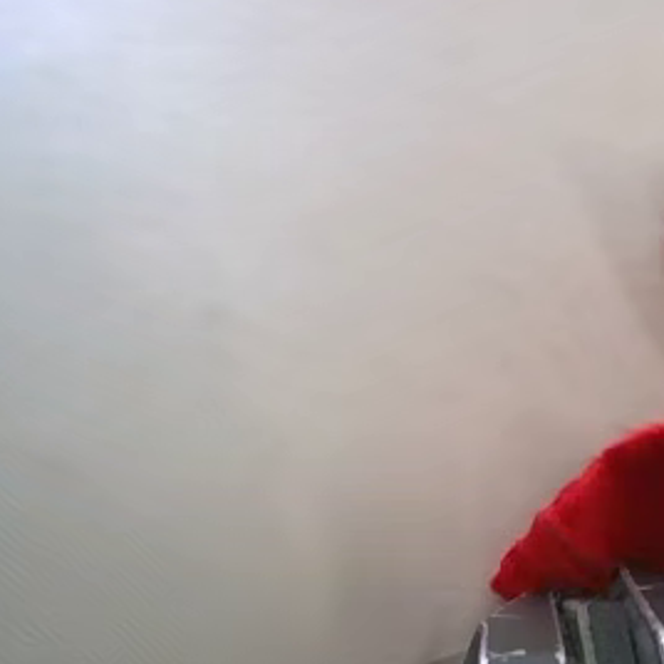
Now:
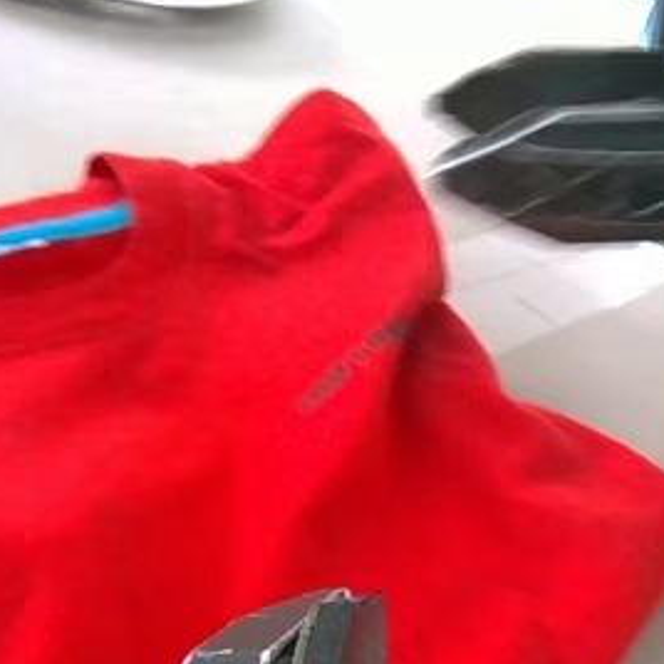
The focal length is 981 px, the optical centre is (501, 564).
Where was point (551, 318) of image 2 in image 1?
out of view
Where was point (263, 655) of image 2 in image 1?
on the gripper
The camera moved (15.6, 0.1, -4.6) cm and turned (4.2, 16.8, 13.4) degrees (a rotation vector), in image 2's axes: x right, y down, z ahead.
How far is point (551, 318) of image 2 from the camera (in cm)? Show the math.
Match in image 1: out of view, so can't triangulate
Depth ~ 35.2 cm
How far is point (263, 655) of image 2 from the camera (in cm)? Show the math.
Match in image 1: it moves with the camera, so can't triangulate
Depth ~ 7.2 cm
